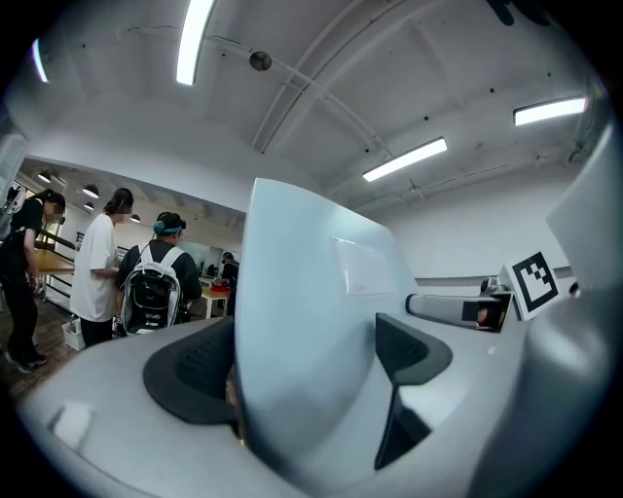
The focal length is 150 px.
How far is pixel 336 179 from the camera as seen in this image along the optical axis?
309.4cm

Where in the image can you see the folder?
(311, 341)

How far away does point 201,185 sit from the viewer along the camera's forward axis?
1.874m

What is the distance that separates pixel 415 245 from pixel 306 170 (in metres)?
2.882

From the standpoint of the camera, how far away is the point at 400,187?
2849 mm

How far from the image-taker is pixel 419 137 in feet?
5.621

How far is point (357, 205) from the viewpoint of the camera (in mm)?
3713

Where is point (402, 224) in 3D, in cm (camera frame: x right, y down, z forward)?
(212.5, -52.7, 301.1)

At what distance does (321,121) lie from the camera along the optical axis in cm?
191.4

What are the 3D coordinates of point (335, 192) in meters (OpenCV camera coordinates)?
(0.607, -1.295, 3.292)

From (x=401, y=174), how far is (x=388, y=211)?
102.1 centimetres

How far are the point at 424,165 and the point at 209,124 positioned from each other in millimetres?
4043

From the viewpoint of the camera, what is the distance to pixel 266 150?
2461 mm

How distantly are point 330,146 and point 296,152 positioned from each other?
699 mm

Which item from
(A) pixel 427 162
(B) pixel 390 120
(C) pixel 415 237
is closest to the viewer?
(B) pixel 390 120

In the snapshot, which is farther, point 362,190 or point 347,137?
point 362,190

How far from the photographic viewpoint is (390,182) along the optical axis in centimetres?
281.4
